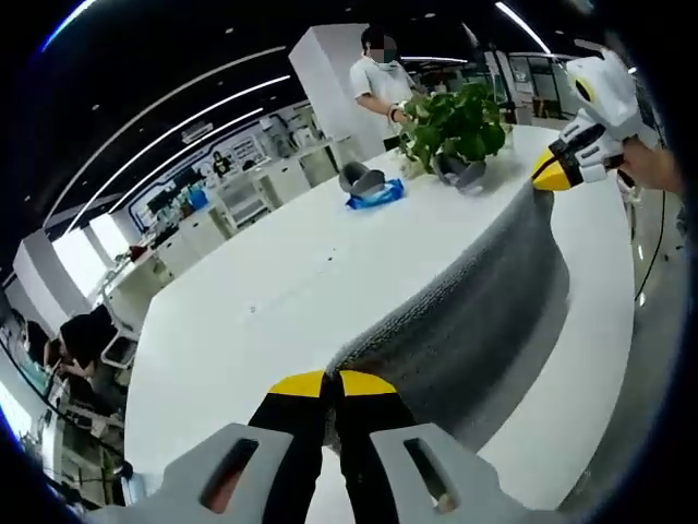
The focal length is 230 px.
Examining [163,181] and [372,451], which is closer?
[372,451]

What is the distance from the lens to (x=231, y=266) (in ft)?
2.26

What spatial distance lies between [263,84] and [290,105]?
1.31 meters

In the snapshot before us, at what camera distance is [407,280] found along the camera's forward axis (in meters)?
0.38

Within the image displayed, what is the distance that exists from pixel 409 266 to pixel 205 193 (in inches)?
130.28

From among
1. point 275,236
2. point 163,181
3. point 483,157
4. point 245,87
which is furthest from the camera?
point 163,181

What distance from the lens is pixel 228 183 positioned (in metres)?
2.35

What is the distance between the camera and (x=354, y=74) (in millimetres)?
1132

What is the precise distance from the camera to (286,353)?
13.57 inches

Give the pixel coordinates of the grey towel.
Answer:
(480, 306)

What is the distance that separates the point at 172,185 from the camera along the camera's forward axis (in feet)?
14.64

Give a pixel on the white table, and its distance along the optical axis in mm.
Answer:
[273, 284], 515 mm

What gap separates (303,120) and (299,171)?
12.932ft

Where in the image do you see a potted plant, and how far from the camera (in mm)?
(456, 118), 473 mm

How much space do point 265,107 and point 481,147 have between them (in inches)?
244.86

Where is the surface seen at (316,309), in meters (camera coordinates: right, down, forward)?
(-0.042, 0.076, 0.401)

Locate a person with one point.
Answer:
(384,82)

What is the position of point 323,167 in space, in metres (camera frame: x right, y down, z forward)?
(-0.312, -1.782, 3.927)

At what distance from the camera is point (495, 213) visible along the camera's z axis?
42.2 centimetres

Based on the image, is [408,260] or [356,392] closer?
[356,392]

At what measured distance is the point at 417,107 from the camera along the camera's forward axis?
0.61 metres
